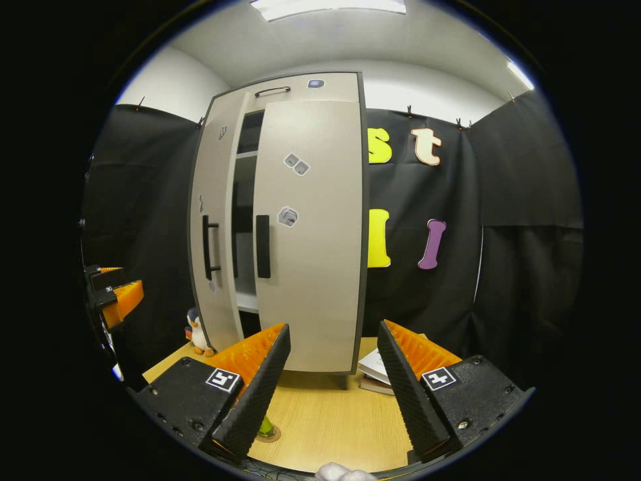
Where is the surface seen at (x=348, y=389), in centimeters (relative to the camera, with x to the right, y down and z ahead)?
(8.1, 51.8, 49.4)

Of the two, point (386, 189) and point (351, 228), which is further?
point (386, 189)

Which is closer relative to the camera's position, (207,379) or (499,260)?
(207,379)

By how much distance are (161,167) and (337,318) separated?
4.160 feet

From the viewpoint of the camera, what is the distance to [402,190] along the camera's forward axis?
0.942m

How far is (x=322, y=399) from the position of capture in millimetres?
459

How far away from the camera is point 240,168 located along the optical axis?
60.8 cm

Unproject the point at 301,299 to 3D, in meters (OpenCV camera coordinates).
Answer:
(-0.042, 0.146, 0.445)

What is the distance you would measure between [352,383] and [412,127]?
4.438 ft

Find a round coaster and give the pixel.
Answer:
[271,439]

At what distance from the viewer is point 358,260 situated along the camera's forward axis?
444 millimetres

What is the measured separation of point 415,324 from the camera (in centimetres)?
97.4

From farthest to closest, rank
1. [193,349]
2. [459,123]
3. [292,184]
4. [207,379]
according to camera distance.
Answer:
[459,123]
[193,349]
[292,184]
[207,379]

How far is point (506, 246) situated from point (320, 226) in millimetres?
996

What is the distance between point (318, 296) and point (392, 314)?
708mm

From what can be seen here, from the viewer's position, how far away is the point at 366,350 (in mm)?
788

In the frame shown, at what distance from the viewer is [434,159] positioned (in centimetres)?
93.4

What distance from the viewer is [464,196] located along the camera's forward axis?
3.058 feet
